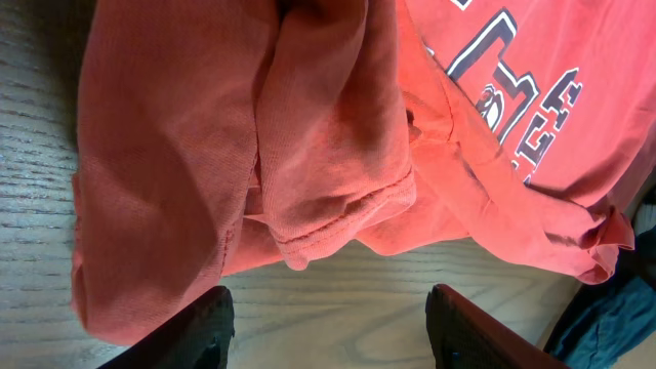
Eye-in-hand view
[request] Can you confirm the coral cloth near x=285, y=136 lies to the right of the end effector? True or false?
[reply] False.
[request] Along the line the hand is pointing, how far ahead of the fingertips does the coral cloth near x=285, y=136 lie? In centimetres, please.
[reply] 4.9
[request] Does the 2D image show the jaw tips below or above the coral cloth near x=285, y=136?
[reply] Below.
